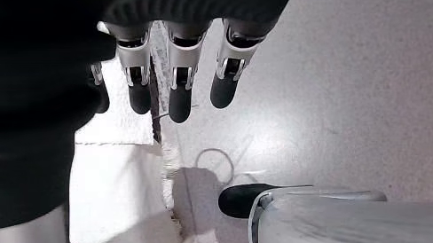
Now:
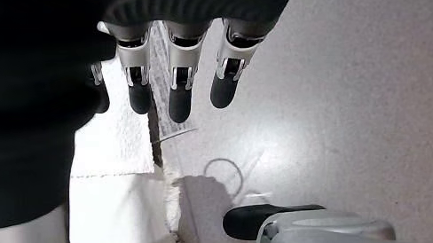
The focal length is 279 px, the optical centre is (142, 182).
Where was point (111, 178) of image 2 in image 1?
[110, 147]
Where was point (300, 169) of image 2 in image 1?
[298, 150]
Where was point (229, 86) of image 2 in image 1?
on the gripper
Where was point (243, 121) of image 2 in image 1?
[244, 99]
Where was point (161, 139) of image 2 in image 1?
[161, 114]
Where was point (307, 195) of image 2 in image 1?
[303, 175]
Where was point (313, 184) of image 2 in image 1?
[310, 165]
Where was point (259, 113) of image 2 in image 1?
[261, 91]
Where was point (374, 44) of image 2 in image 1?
[380, 26]
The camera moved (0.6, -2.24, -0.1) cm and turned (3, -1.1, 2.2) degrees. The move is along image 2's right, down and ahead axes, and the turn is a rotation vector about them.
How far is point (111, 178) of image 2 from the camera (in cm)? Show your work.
Match in image 1: (110, 147)
Lens distortion: small
Without the rotation = (110, 147) rotated by (-3, 1.1, -2.2) degrees = (115, 163)
Parallax in y = 163 - 178 = -15 px
Pixels from centre = 163 - 182 = -19 px
Depth = (focal length * move down - pixels from centre * move ahead) / parallax = (279 * (-2.24) - (-19) * (-0.1)) / (-15) = (-624.96 - 1.9) / (-15) = -626.86 / (-15) = 41.8 cm
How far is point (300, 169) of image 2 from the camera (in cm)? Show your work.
Match in image 1: (298, 150)
Lens distortion: small
Without the rotation = (298, 150) rotated by (-3, 1.1, -2.2) degrees = (303, 158)
Parallax in y = 158 - 169 = -11 px
Pixels from centre = 158 - 182 = -24 px
Depth = (focal length * move down - pixels from centre * move ahead) / parallax = (279 * (-2.24) - (-24) * (-0.1)) / (-11) = (-624.96 - 2.4) / (-11) = -627.36 / (-11) = 57.0 cm
